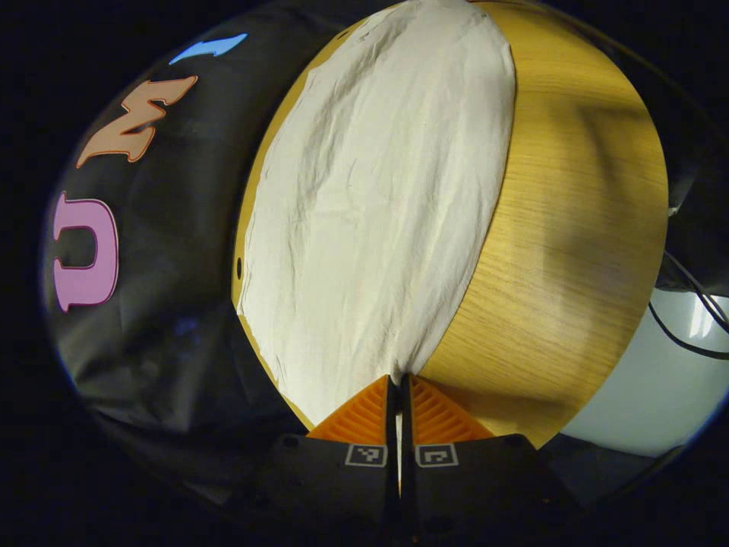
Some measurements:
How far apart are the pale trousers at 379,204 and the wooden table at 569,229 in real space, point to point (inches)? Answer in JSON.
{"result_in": 4.2}
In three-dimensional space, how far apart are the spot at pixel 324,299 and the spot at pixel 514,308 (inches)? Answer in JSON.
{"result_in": 5.7}
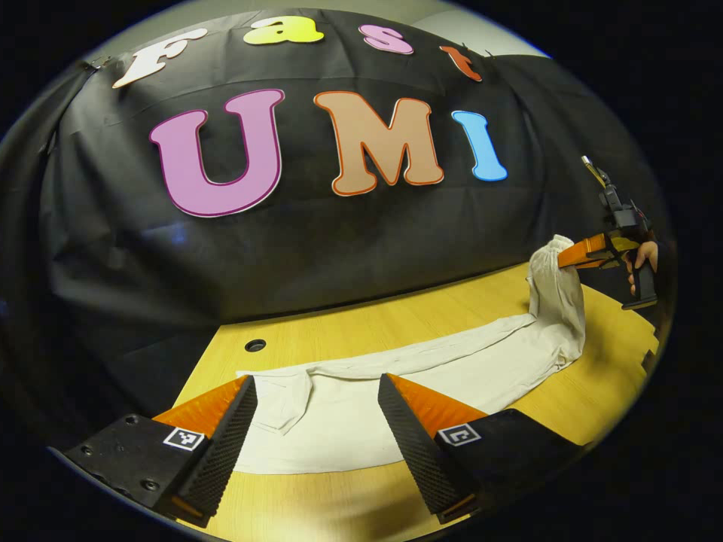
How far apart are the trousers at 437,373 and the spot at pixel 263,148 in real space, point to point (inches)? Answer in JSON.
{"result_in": 22.6}
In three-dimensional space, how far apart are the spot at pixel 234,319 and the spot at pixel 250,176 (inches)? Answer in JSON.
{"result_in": 16.0}
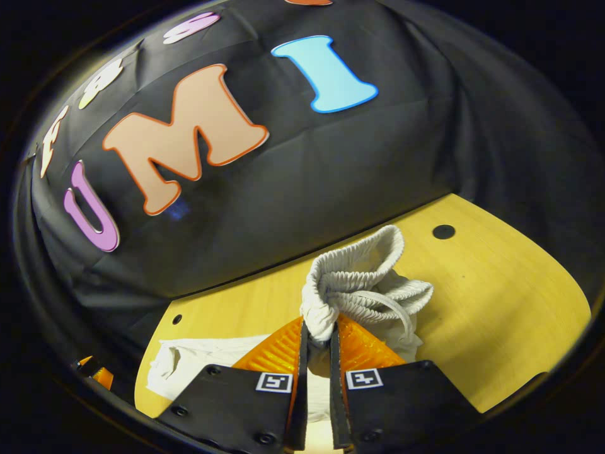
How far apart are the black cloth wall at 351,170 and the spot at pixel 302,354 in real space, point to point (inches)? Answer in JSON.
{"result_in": 14.6}
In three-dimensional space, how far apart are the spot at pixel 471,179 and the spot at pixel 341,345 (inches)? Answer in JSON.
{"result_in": 21.7}
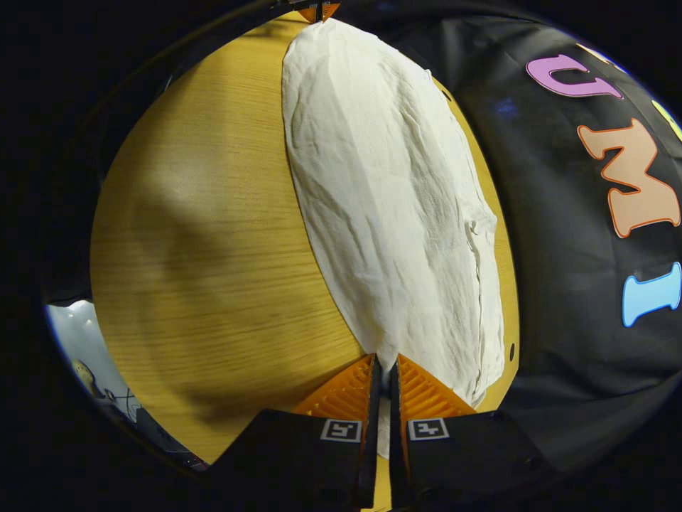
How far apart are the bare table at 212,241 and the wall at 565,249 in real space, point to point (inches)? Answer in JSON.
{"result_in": 28.6}
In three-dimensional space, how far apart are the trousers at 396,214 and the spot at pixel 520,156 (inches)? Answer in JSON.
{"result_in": 24.4}
